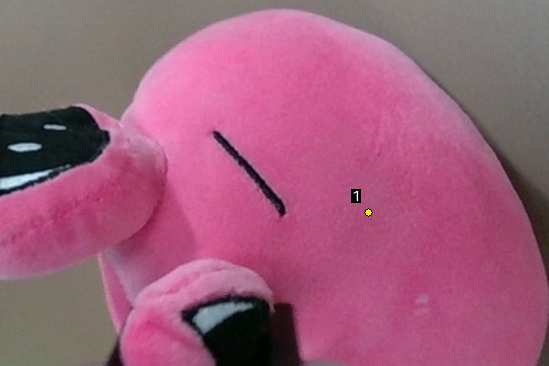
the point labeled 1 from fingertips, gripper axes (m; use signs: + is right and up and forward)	[+0.048, +0.029, +0.022]
